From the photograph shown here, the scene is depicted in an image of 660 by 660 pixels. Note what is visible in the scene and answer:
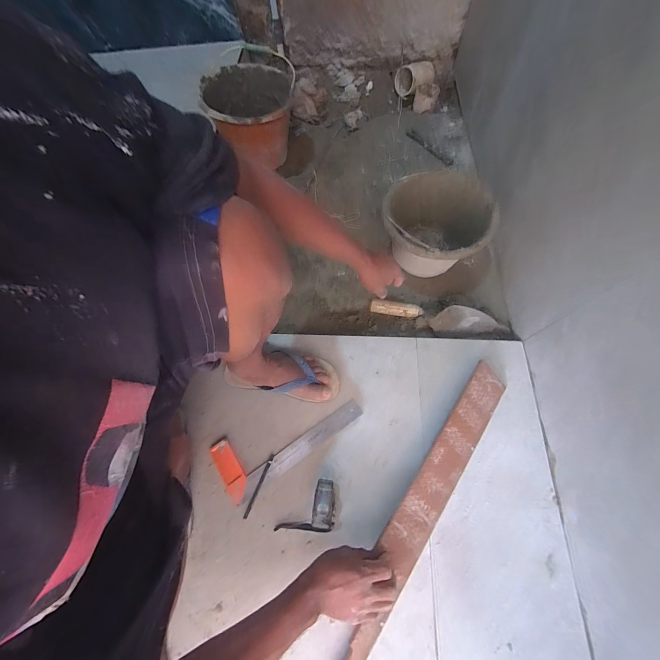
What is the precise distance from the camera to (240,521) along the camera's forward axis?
537 mm

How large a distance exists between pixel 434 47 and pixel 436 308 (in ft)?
3.672

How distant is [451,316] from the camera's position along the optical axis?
26.08 inches

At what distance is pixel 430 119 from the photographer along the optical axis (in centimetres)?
107.7

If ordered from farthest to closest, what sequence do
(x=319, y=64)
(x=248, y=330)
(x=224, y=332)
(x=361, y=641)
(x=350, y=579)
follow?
(x=319, y=64) > (x=361, y=641) > (x=350, y=579) > (x=248, y=330) > (x=224, y=332)

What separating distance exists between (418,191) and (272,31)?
1.017 meters

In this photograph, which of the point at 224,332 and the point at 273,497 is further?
the point at 273,497

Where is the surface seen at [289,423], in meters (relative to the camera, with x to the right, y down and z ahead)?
(-0.085, 0.197, 0.598)

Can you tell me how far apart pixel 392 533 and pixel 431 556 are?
0.337ft

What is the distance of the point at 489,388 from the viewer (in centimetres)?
58.0

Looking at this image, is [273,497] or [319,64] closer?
[273,497]

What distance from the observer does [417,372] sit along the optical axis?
635 millimetres

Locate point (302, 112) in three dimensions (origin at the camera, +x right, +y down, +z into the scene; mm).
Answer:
(-110, -877, 1147)

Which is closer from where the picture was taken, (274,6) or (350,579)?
(350,579)

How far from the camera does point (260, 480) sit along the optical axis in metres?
0.561

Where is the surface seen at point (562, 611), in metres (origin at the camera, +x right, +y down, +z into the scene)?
(0.376, 0.456, 0.461)

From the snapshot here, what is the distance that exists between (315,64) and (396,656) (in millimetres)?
1808

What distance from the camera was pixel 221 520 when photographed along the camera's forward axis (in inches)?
21.25

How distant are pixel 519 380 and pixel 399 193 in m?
0.529

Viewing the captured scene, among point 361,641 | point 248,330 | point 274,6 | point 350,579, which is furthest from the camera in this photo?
point 274,6

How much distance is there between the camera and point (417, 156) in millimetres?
975

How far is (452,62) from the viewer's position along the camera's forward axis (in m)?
1.171

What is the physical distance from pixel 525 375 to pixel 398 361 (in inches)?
10.74
